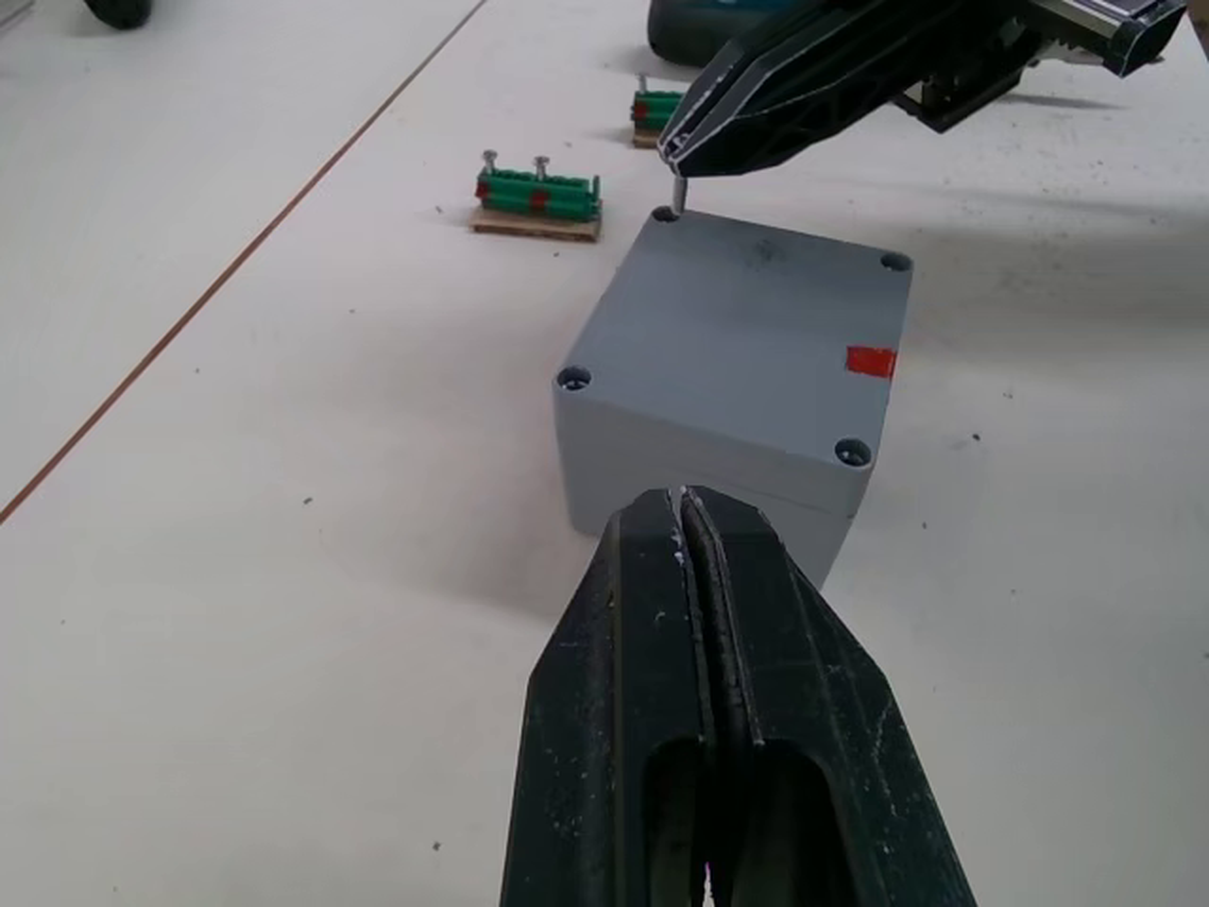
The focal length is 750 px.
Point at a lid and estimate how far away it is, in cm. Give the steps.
Position in the image: (749, 352)
Edge pixels: (598, 309), (892, 369)
Size in pixels = sqrt((892 - 598)^2 + (369 - 309)^2) = 300 px
Actual size ≈ 7.0 cm
Distance = focal length * actual size / size in pixels = 750 * 7.0 / 300 = 17.5 cm
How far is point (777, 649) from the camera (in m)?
0.065
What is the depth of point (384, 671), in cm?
18.7
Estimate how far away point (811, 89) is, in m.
0.177
